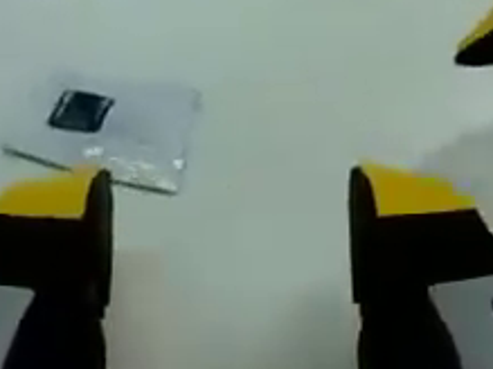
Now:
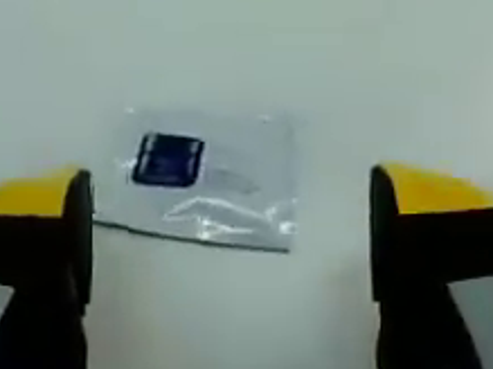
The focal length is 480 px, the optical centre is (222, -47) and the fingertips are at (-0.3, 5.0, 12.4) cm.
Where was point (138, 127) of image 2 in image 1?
[60, 85]
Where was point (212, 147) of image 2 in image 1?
[120, 104]
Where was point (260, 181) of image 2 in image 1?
[157, 134]
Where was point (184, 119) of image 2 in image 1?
[102, 82]
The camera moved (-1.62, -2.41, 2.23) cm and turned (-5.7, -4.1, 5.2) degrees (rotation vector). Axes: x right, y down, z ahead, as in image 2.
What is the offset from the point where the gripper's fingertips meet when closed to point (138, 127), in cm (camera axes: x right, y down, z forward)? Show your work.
In image 1: (60, 85)
Lens distortion: large, but it mostly cancels out here
With the camera's turn undone = (60, 85) rotated by (5.7, 4.1, -5.2) degrees = (110, 45)
Shift in y = 45 − 127 = -82 px
Pixels from centre = 45 − (-47) = 92 px
Depth = (focal length × move down − pixels from centre × move ahead) ÷ shift = (480 × (-2.41) − 92 × 2.23) ÷ (-82) = (-1156.8 − 205.16) ÷ (-82) = -1361.96 ÷ (-82) = 16.6 cm
Right of the camera ≈ -3.1 cm
Down from the camera ≈ 6.4 cm
Offset = (right, down, depth) − fingertips = (-3.1, 6.4, 16.6) − (-0.3, 5.0, 12.4) = (-2.8, 1.4, 4.2) cm
Between the fingers? no
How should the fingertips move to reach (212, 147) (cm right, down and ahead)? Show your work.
In image 1: (120, 104)
Lens distortion: large, but it mostly cancels out here
With the camera's turn undone = (120, 104) rotated by (5.7, 4.1, -5.2) degrees = (169, 58)
Shift in y = 58 − 147 = -89 px
Pixels from centre = 58 − (-47) = 105 px
Depth = (focal length × move down − pixels from centre × move ahead) ÷ shift = (480 × (-2.41) − 105 × 2.23) ÷ (-89) = (-1156.8 − 234.15) ÷ (-89) = -1390.95 ÷ (-89) = 15.6 cm
Right of the camera ≈ -0.3 cm
Down from the camera ≈ 6.7 cm
Offset = (right, down, depth) − fingertips = (-0.3, 6.7, 15.6) − (-0.3, 5.0, 12.4) = (0.0, 1.7, 3.2) cm
Between the fingers? no
